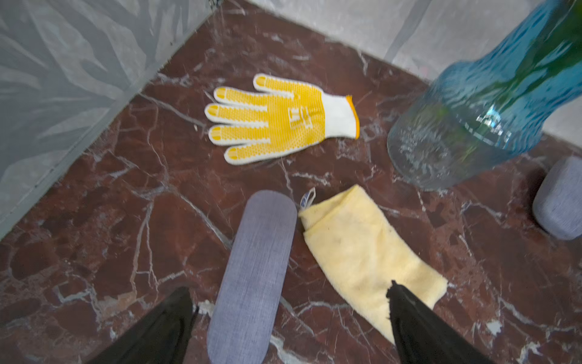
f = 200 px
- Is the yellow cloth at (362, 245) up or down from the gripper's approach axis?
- Shift down.
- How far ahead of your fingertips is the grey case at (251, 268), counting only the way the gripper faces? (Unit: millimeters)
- That'd be 79mm.
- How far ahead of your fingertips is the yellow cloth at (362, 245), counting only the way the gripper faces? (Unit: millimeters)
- That'd be 112mm.
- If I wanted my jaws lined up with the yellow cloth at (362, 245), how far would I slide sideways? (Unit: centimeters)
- Roughly 8.1cm right for the yellow cloth at (362, 245).
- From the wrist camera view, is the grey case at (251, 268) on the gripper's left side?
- Yes
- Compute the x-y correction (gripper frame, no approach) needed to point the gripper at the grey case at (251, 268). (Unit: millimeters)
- Shift 37mm left and 72mm down.
